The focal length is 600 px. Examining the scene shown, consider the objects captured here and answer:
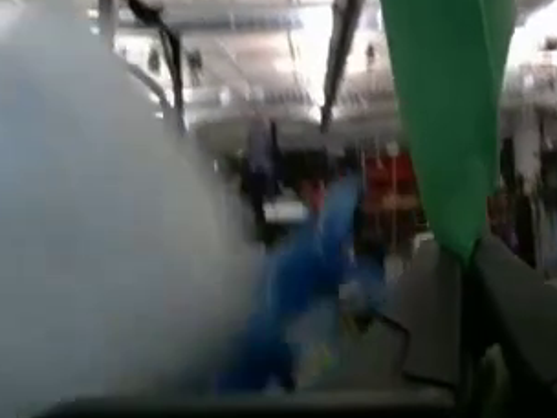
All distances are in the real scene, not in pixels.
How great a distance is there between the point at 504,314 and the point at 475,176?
0.034 meters

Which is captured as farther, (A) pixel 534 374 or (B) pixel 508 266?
(B) pixel 508 266

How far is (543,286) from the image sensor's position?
7.7 centimetres

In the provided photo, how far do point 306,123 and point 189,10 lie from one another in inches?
51.76

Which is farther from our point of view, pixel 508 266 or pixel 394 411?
pixel 508 266

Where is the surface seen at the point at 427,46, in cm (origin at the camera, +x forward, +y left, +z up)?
(9.7, -2.5, 2.8)

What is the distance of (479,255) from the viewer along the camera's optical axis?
9.1cm

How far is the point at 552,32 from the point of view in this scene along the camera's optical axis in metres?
4.683

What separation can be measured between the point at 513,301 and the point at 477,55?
0.143 ft

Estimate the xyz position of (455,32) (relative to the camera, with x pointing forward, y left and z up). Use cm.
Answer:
(9.5, -3.0, 3.0)

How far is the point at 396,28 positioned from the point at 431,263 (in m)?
0.041

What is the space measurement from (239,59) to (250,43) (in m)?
0.170

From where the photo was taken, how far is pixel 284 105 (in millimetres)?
5148

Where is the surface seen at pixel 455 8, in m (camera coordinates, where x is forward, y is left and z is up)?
(0.095, -0.030, 0.034)

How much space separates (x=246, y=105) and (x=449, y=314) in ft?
17.152

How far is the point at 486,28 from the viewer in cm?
9.4

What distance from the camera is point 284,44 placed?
5.105 meters

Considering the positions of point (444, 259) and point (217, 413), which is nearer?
point (217, 413)

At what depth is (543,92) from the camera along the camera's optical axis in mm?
4706

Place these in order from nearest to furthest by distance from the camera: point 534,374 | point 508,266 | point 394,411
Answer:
point 394,411, point 534,374, point 508,266

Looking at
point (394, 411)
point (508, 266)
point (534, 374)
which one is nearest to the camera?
point (394, 411)

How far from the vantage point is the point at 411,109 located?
10.1 cm

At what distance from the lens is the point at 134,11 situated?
235.8 centimetres
